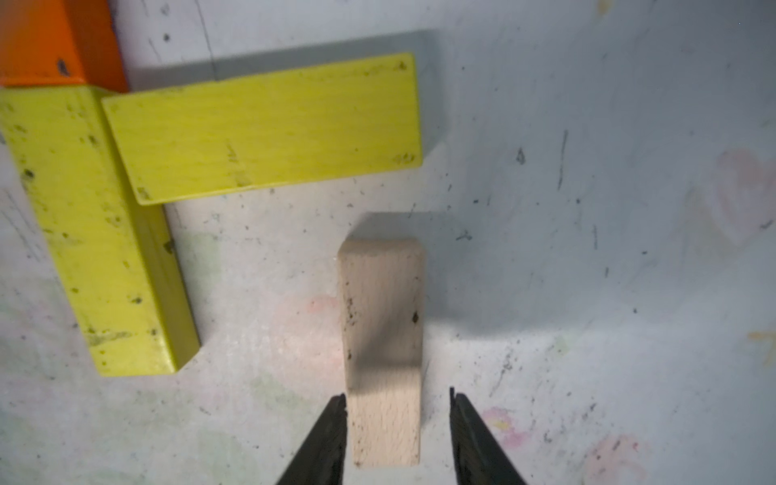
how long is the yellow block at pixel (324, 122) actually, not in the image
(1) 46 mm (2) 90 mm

2

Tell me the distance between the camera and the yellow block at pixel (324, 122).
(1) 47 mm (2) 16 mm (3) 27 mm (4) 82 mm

4

